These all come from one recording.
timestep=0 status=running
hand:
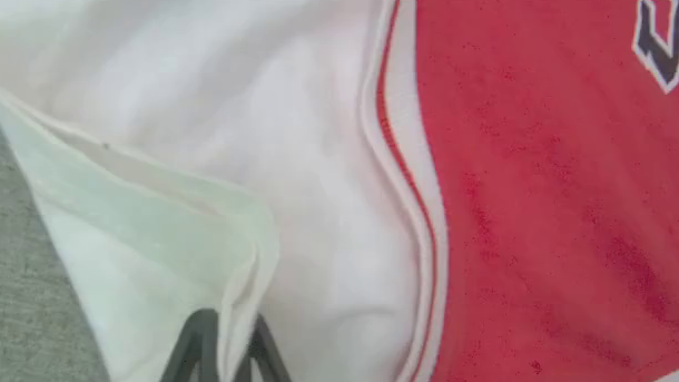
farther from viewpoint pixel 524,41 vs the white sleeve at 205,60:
pixel 524,41
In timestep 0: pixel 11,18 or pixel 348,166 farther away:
pixel 348,166
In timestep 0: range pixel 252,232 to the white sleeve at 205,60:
1.4 in
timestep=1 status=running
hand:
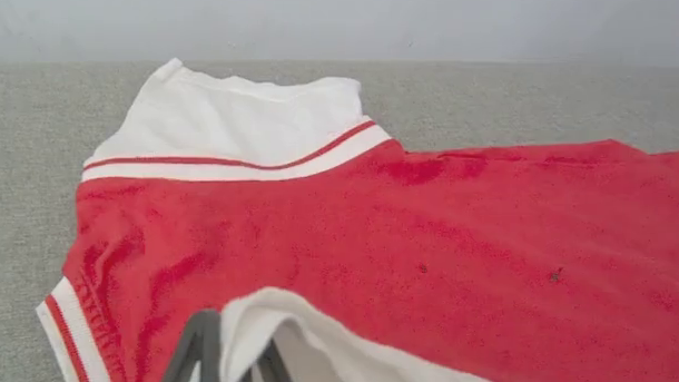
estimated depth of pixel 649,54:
27.2 in
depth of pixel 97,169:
10.0 in
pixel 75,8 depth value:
17.6 in
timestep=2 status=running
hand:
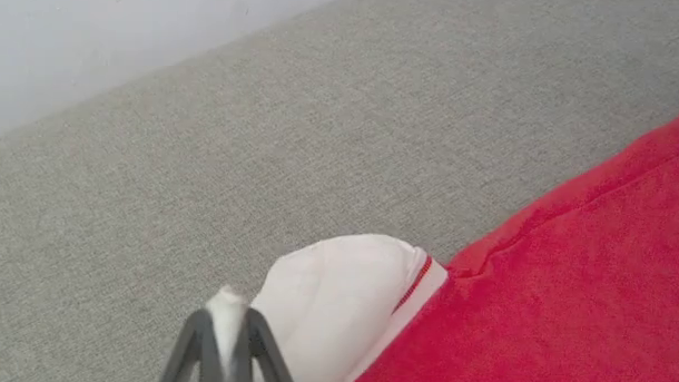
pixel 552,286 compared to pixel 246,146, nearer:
pixel 552,286
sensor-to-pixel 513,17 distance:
15.6 in
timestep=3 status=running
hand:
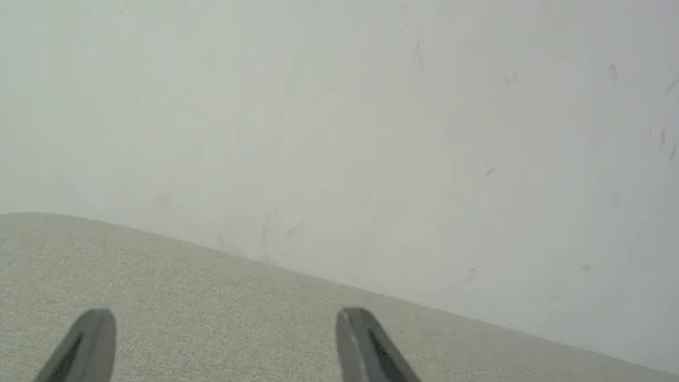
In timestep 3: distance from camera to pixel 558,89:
25.7 in
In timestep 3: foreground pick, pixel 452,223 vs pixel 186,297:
pixel 186,297
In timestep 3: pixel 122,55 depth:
26.0 in
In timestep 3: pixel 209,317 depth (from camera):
15.5 in
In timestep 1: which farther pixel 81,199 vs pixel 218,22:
pixel 218,22
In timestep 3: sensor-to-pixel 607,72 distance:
25.5 in
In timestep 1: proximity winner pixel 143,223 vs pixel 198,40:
pixel 143,223
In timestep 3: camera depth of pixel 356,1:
25.1 in
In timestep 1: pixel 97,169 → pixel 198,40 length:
11.0 in
